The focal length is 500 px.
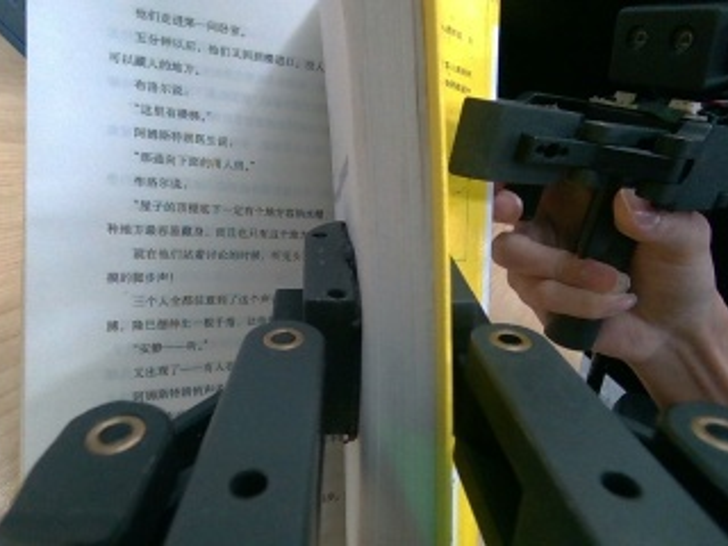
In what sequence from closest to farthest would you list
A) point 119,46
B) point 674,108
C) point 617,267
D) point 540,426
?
1. point 540,426
2. point 119,46
3. point 674,108
4. point 617,267

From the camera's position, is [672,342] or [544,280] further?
[672,342]

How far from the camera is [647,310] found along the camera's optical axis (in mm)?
234

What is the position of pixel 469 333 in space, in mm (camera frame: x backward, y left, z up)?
(-82, -17, -10)

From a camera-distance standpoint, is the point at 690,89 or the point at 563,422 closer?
the point at 563,422

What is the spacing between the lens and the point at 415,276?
77mm

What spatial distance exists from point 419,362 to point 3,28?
1.208 ft

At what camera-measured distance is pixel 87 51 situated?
0.377 feet

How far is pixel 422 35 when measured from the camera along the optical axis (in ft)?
0.248

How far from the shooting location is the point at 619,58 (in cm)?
20.8

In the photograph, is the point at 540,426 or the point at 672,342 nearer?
the point at 540,426

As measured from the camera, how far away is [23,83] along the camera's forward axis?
283 mm

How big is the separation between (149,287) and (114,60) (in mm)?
59

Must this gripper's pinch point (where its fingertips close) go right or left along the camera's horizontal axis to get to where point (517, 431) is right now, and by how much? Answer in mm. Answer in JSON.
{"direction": "right", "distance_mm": 19}

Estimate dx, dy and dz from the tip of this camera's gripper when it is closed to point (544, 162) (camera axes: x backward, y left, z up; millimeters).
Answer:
(-63, -62, 33)

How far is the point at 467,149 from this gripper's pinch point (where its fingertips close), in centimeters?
8.5

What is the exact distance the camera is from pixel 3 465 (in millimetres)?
148

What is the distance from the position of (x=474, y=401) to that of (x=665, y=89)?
0.595ft

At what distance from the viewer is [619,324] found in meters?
0.237

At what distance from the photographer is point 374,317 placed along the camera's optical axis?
81 millimetres

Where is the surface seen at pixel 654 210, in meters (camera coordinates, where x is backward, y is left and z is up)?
(-0.191, -0.109, 0.024)

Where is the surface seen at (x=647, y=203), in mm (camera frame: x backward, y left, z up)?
(-190, -106, 26)

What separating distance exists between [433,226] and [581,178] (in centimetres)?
12.6

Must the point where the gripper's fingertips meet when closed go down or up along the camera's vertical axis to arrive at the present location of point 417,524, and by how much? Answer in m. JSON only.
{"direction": "down", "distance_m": 0.043}

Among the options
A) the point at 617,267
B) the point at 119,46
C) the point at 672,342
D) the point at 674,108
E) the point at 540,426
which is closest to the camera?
the point at 540,426

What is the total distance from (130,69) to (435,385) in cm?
10.9

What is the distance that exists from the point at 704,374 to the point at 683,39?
0.156 meters
